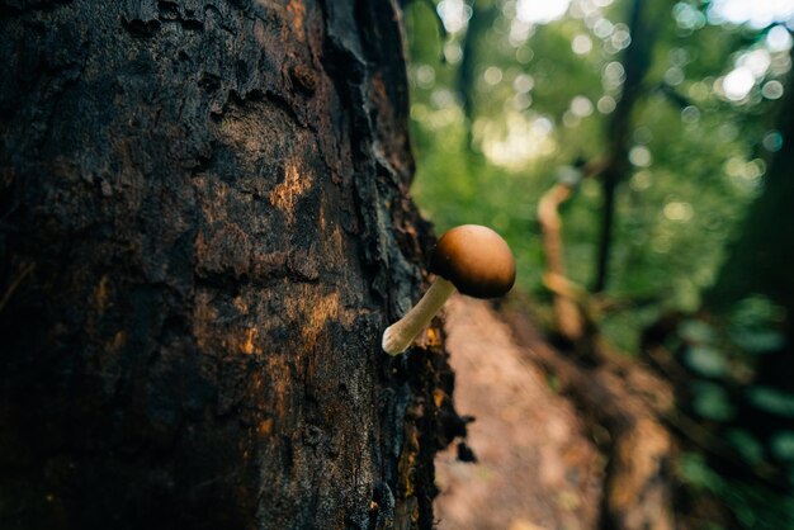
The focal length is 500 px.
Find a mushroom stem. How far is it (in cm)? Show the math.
Position in the image: (416, 317)
Endpoints: (386, 351), (449, 282)
Apparent size = √((449 − 386)² + (351 − 282)²) = 93 px
Actual size ≈ 3.7 cm
Distance = focal length × actual size ÷ apparent size = 500 × 3.7 ÷ 93 = 19.9 cm
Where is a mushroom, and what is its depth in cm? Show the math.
Position in the image: (458, 271)
Endpoints: (383, 348), (500, 237)
Apparent size = √((500 − 383)² + (348 − 237)²) = 161 px
Actual size ≈ 6.1 cm
Distance = focal length × actual size ÷ apparent size = 500 × 6.1 ÷ 161 = 18.9 cm
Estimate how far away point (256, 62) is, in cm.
18.1
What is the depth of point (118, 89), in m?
0.155
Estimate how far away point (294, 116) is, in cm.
18.5
